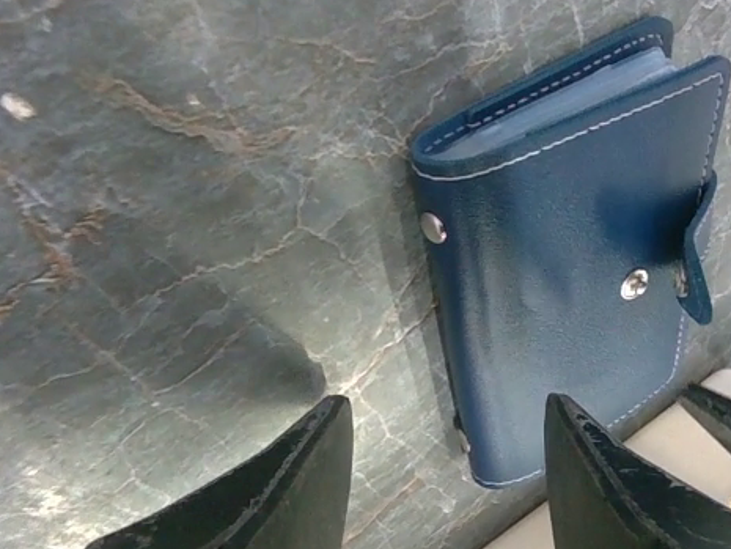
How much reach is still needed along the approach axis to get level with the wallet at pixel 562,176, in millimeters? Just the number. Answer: 28
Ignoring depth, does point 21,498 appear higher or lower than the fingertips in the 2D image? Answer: lower
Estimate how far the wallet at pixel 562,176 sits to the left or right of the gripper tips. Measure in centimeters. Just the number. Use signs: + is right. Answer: 2.4
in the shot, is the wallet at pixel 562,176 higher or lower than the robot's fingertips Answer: higher
